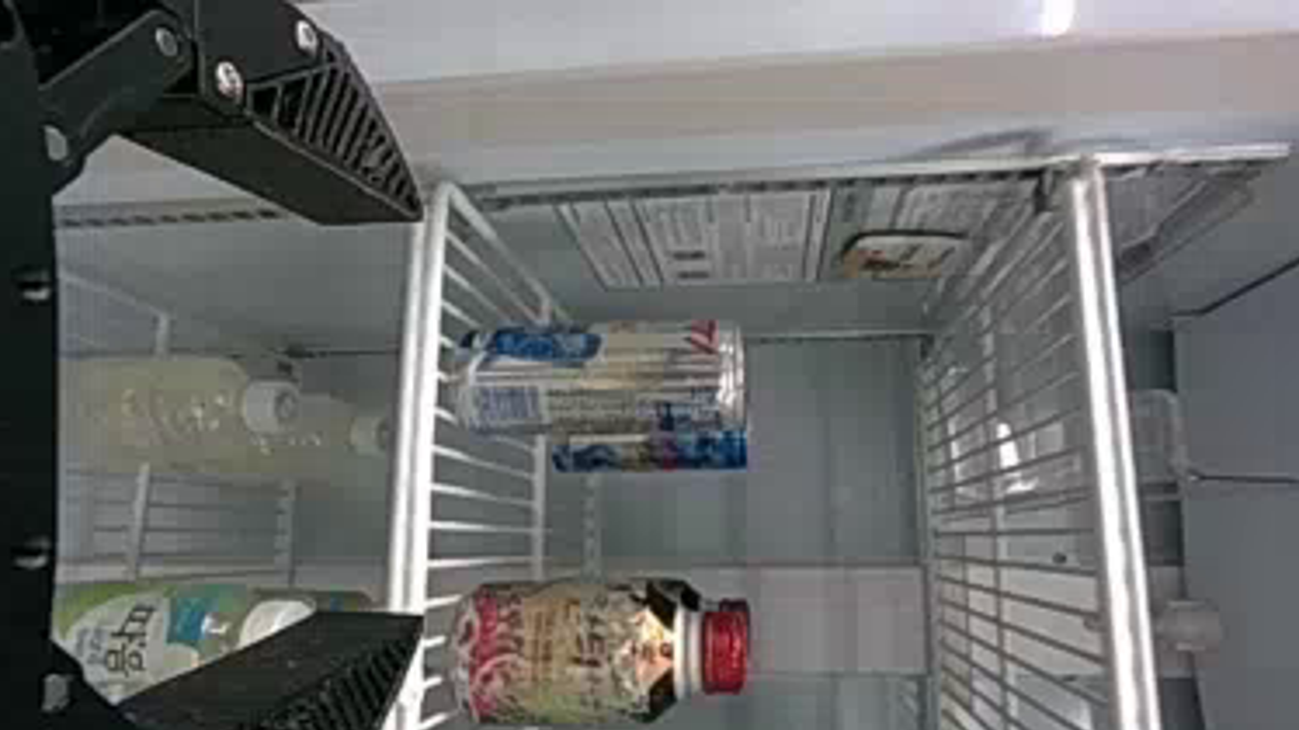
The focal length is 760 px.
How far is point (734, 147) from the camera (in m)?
0.332
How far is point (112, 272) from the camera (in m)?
0.466
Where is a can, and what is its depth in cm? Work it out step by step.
Position in the image: (619, 377)
Edge pixels: (456, 377), (741, 377)
Apparent size = 741 − 456 = 285 px
Physical size ≈ 13.1 cm
Depth = focal length × physical size / apparent size = 760 × 13.1 / 285 = 34.9 cm
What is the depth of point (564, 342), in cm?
34.7
